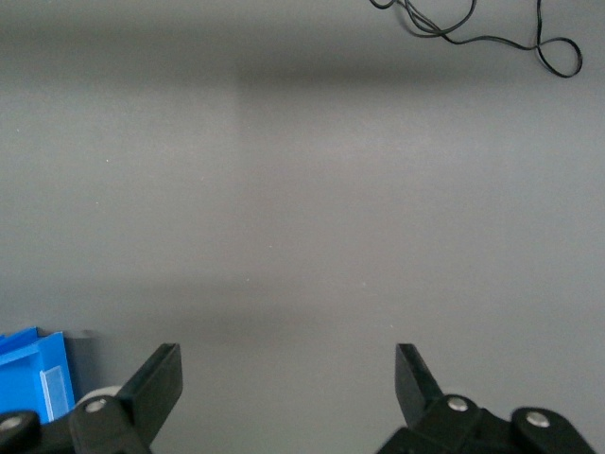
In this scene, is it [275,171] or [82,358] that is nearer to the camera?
[275,171]

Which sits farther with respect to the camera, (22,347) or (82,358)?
(82,358)

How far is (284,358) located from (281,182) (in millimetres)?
298

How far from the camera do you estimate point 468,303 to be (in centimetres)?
60.4

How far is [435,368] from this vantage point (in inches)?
24.33

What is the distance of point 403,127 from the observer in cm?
57.1

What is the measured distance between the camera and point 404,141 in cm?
57.4

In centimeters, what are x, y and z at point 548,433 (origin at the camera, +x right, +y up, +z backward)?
(6.0, -5.1, -9.0)

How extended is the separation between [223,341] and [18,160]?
44.7 cm

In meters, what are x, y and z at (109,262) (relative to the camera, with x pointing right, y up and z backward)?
(-0.326, -0.057, -0.606)

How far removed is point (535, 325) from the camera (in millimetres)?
607

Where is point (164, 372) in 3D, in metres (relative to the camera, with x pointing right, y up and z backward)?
(-0.052, -0.053, -0.133)

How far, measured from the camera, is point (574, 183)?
22.71 inches

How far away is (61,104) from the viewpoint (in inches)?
22.69

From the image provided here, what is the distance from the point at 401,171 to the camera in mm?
580

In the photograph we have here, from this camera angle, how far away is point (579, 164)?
57.2cm

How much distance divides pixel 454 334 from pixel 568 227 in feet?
0.83

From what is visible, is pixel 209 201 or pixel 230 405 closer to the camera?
pixel 209 201

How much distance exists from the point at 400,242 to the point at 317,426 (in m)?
0.35

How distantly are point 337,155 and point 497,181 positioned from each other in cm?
25.8

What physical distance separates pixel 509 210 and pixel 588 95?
20.8cm
